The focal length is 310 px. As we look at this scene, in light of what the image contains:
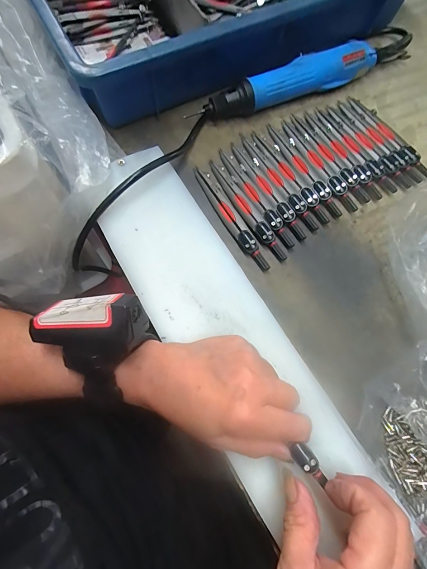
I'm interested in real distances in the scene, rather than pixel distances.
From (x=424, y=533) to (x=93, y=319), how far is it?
11.17 inches

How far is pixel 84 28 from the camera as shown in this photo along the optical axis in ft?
1.189

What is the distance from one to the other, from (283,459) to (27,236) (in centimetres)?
29.5

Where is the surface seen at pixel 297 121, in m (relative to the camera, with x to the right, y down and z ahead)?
(0.096, -0.185, 0.356)

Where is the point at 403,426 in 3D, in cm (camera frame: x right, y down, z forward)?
(15.2, 11.4, 25.1)

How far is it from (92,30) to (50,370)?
1.266ft

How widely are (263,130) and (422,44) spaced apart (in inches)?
10.30

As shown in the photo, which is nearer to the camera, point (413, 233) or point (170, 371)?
point (170, 371)

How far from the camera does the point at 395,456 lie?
24.5 cm

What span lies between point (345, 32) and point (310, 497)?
47.8 centimetres

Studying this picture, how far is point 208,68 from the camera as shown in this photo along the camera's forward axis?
0.327 metres

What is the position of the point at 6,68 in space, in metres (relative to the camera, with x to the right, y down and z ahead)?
(-0.164, -0.171, 0.249)

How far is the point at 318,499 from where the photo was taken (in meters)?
0.206

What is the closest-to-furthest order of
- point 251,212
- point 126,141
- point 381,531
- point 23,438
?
1. point 381,531
2. point 23,438
3. point 251,212
4. point 126,141

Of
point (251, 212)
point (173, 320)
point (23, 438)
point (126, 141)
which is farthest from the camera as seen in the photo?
point (126, 141)

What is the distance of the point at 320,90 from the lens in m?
0.361

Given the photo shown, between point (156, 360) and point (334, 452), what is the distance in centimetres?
15.1

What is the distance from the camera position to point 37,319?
0.201 m

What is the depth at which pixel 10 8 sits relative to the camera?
0.355 meters

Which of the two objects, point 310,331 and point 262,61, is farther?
point 262,61

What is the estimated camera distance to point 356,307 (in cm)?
29.1

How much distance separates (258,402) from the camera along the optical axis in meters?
0.198
